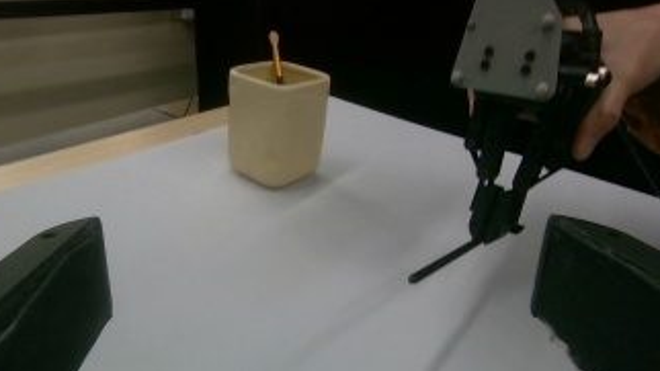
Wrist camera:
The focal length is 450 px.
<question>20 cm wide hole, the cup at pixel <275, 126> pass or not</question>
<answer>Yes.</answer>
